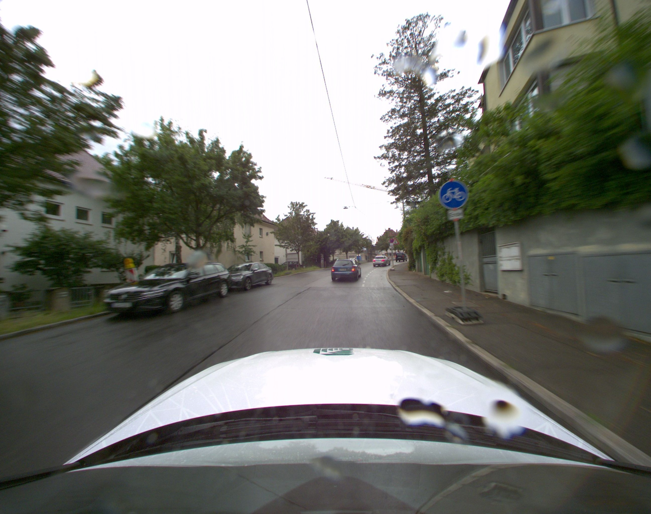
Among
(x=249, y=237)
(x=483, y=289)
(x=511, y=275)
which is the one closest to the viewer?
(x=511, y=275)

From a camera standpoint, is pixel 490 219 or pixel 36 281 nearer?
pixel 490 219

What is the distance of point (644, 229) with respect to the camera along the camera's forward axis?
11.8ft

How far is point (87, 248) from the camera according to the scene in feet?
40.4

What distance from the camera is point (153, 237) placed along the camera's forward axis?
509 inches

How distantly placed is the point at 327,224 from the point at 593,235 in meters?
38.1

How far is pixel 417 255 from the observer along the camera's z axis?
20314mm

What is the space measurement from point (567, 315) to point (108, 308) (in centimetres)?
1089

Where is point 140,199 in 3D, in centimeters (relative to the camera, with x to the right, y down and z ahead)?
(-809, -237, 1037)

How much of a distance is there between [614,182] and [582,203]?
73cm

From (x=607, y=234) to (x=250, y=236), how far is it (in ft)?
82.9

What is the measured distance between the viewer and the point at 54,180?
619 cm

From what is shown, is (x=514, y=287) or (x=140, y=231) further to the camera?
(x=140, y=231)

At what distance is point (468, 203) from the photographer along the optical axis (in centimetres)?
837

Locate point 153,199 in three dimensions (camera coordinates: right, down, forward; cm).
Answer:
(-838, -263, 1153)

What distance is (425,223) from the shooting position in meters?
12.1

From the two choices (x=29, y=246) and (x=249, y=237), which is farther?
(x=249, y=237)

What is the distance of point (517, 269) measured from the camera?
21.1ft

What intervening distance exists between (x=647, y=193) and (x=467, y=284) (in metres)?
6.15

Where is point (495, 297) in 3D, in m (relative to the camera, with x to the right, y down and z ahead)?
(4.84, 1.21, 7.12)

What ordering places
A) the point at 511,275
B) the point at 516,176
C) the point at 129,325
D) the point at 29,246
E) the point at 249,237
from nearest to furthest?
the point at 516,176, the point at 129,325, the point at 511,275, the point at 29,246, the point at 249,237

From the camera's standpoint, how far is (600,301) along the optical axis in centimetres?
423

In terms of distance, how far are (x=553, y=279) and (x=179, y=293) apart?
9.60 meters
